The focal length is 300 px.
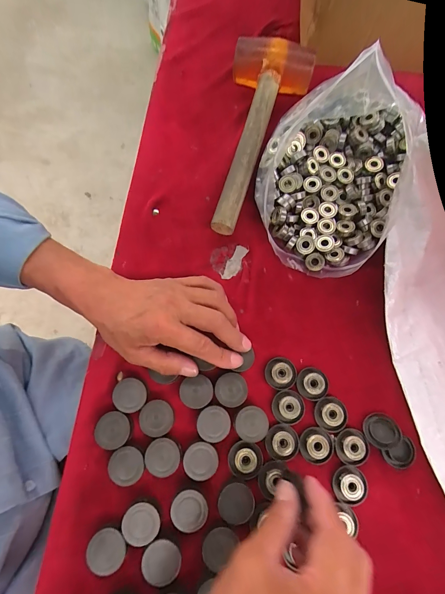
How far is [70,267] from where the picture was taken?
0.984 ft

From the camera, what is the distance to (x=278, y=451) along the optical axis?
288 millimetres

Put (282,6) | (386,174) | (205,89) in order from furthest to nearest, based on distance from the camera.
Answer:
1. (282,6)
2. (205,89)
3. (386,174)

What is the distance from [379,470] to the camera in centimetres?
29.2

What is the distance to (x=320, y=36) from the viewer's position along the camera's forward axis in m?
0.42

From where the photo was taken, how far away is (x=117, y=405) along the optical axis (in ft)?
0.95

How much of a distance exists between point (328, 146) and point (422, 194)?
0.442ft

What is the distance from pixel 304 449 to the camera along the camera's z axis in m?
0.29

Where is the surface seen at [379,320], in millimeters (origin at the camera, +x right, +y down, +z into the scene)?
(171, 25, 321)

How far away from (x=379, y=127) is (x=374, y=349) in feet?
0.87

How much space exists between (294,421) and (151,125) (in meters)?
0.40

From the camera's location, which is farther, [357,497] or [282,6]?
[282,6]

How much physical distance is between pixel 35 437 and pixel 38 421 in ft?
0.06

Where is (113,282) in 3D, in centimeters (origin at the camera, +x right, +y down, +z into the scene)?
(-11.0, -1.5, 29.9)

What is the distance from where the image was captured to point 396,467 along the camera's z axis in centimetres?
29.1

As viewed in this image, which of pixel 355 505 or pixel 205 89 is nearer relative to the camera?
pixel 355 505

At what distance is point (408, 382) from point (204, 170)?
13.62 inches

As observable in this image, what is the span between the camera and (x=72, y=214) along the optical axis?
1.21 meters

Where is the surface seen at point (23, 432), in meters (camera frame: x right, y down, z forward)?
(-0.231, 0.158, 0.344)

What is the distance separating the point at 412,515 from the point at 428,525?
0.02m

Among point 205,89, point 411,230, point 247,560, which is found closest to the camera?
point 247,560

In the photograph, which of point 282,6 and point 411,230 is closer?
point 411,230

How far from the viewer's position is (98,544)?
25.5cm
